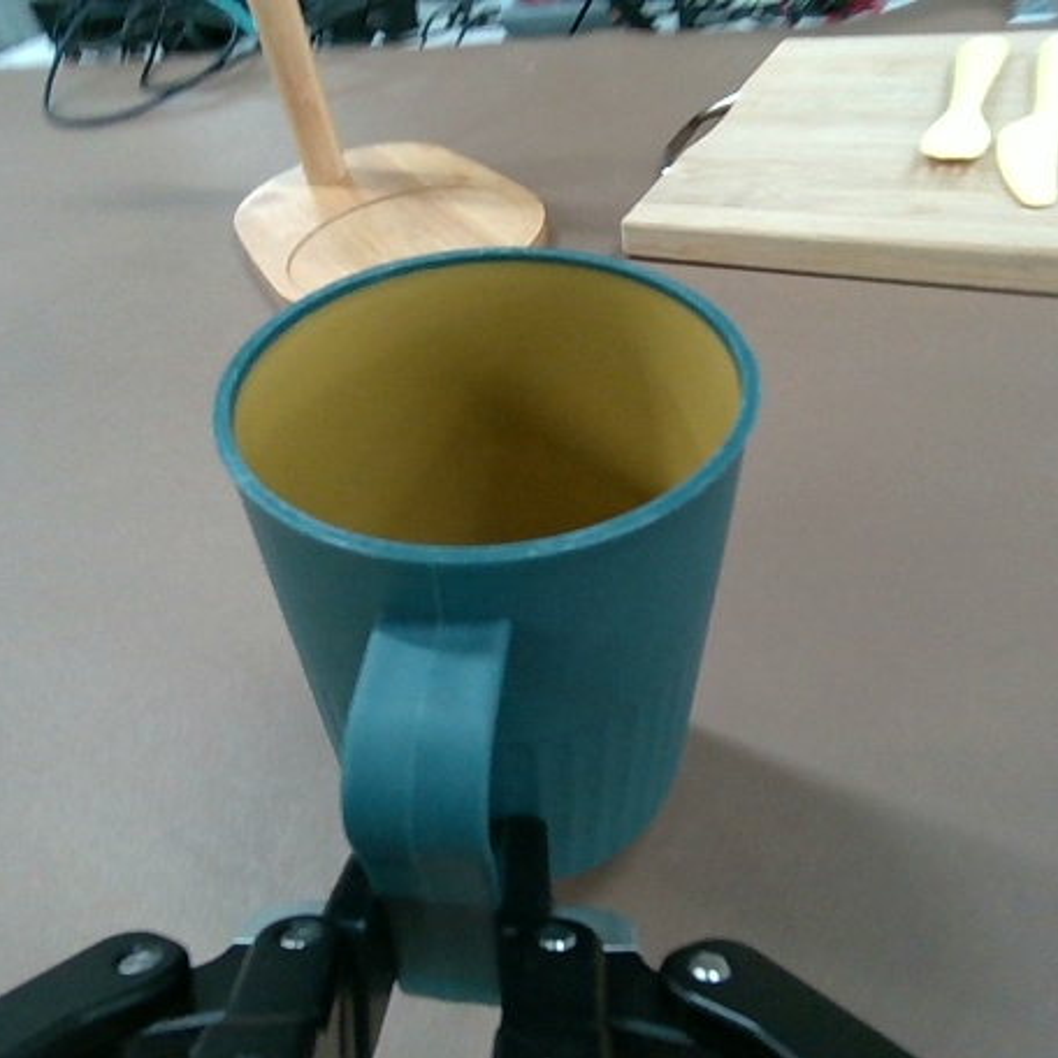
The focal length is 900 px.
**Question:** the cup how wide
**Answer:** Something like 7 centimeters.

